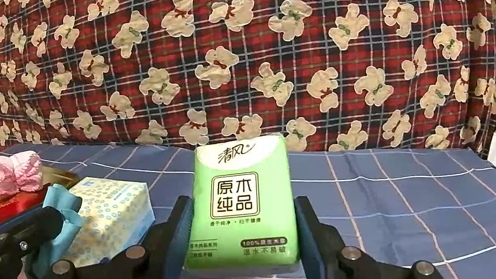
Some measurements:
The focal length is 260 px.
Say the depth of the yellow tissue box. 20.6 centimeters
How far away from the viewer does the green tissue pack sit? 10.3 centimeters
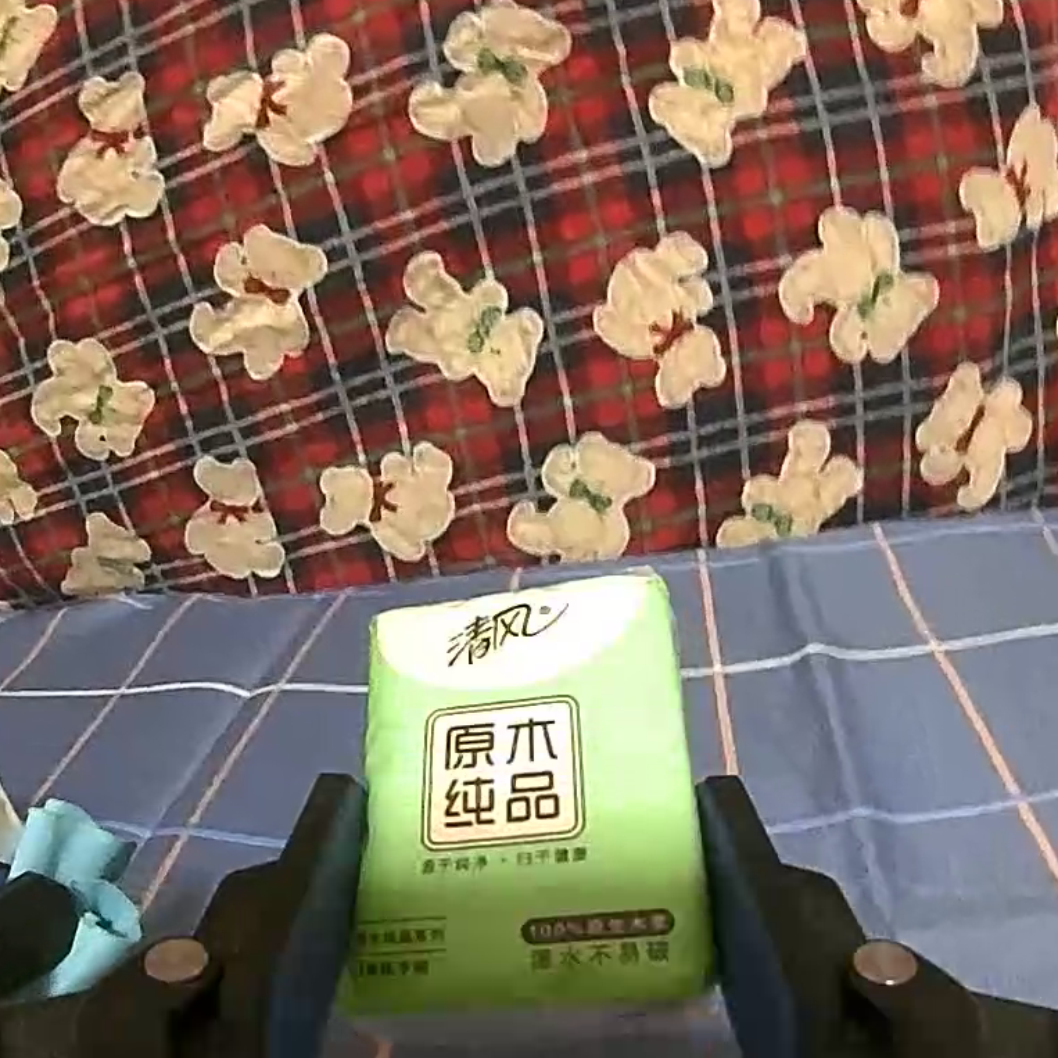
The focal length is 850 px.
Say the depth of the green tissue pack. 10.8 centimeters
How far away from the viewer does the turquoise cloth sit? 14.8 centimeters
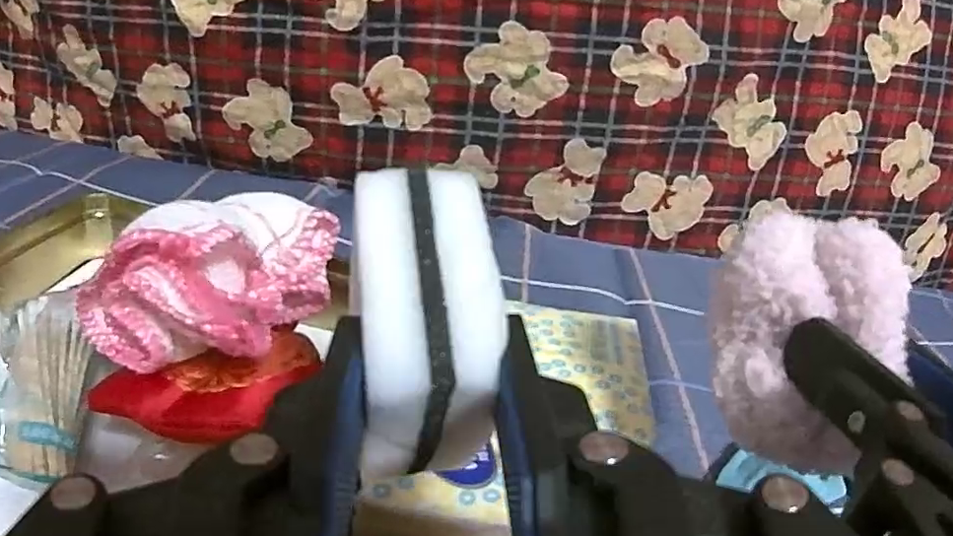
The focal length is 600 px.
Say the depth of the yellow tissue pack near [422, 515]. 14.6 centimeters
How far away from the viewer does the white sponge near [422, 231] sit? 12.1 centimeters
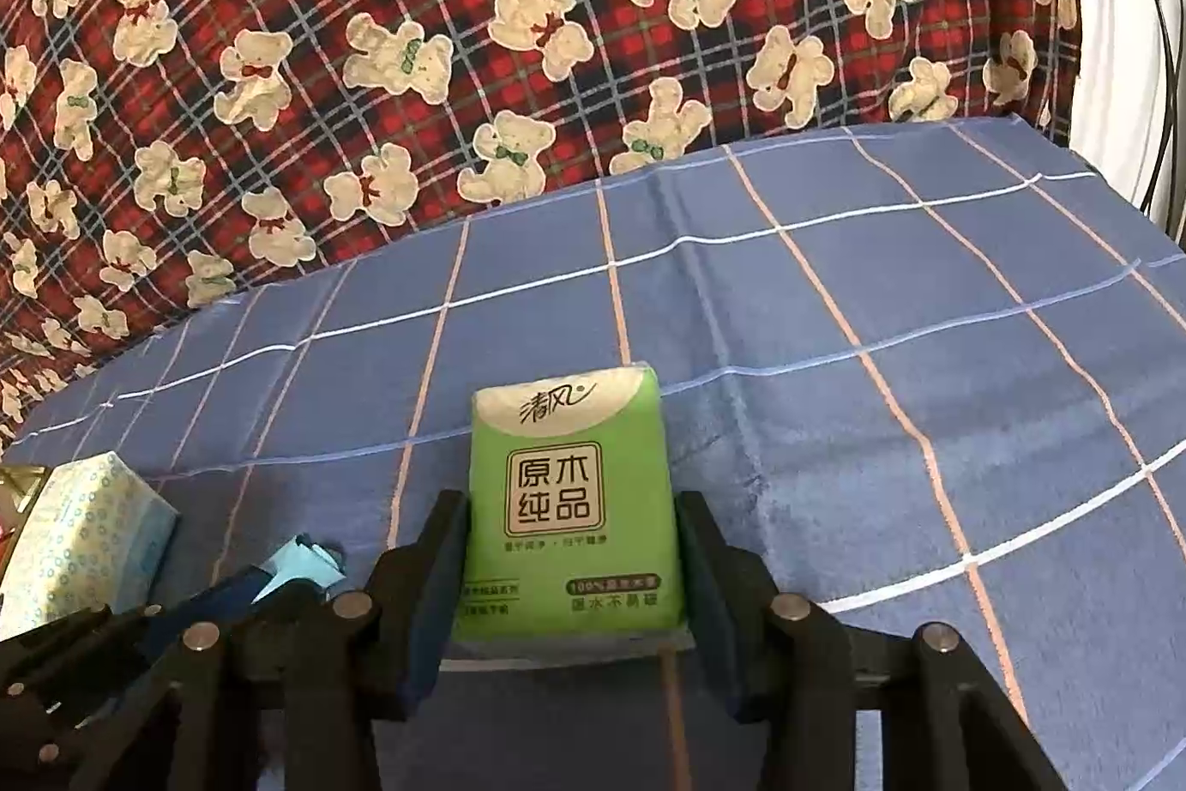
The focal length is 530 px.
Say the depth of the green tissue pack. 10.3 centimeters
